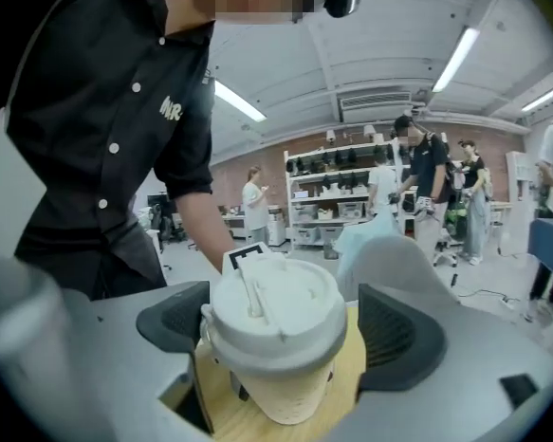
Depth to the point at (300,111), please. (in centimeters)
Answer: 260.7 centimeters
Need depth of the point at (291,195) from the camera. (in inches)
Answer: 116.9 inches
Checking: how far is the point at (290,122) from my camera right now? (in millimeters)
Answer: 3089 millimeters
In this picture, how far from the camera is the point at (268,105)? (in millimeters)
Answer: 2383 millimeters
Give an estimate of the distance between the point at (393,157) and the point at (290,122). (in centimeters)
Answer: 244.6 centimeters
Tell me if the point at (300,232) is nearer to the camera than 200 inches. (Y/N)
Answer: Y
